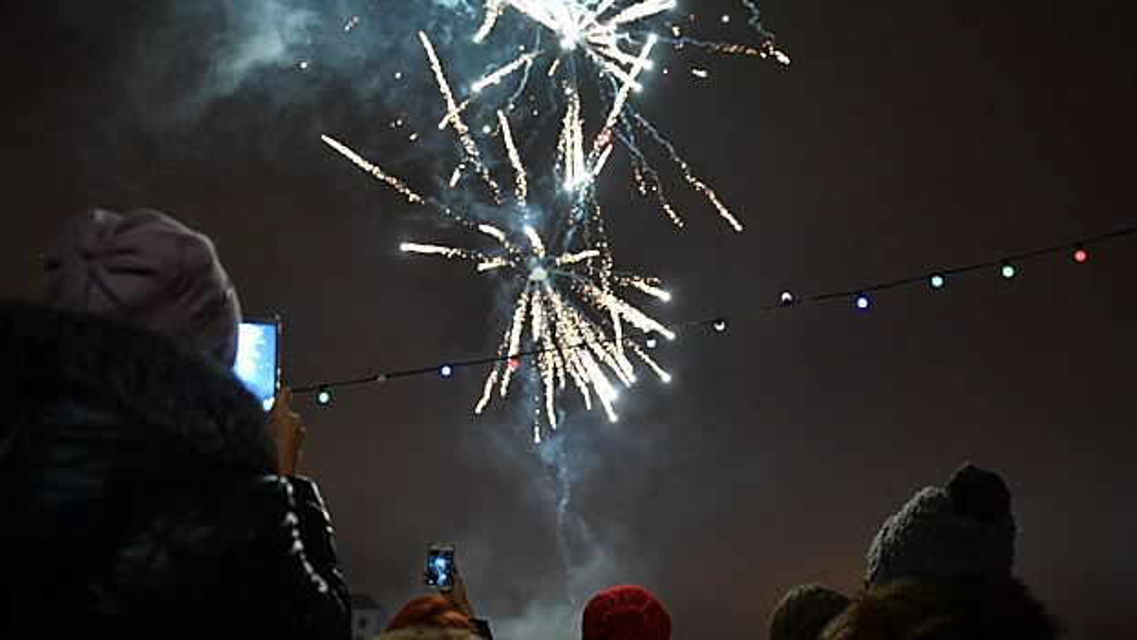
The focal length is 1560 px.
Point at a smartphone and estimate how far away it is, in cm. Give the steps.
Position in the image: (258, 357)
Opposite edges: (256, 319), (265, 410)
Apparent size = sqrt((265 - 256)^2 + (410 - 319)^2) = 91 px
True size: about 14.3 cm
Distance from the camera = focal length * true size / apparent size = 1560 * 14.3 / 91 = 245.1 cm
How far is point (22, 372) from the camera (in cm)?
163.9
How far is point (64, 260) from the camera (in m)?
1.800
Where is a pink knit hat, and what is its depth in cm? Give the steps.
Position in the image: (145, 278)
Opposite edges: (55, 244), (240, 315)
Apparent size = sqrt((240 - 55)^2 + (315 - 244)^2) = 198 px
True size: about 22.6 cm
Distance from the camera = focal length * true size / apparent size = 1560 * 22.6 / 198 = 178.1 cm
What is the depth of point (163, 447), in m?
1.638
